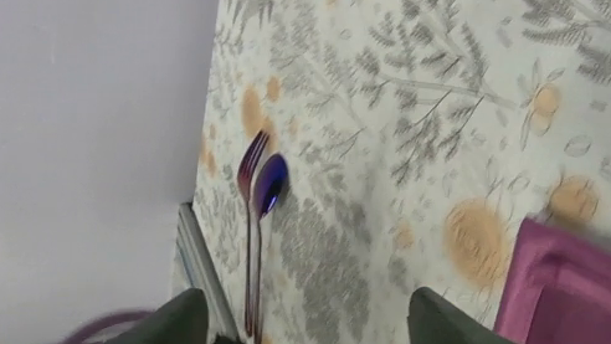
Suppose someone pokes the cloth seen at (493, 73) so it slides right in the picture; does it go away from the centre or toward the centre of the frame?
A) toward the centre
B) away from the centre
B

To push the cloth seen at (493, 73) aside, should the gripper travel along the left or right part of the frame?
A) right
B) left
A

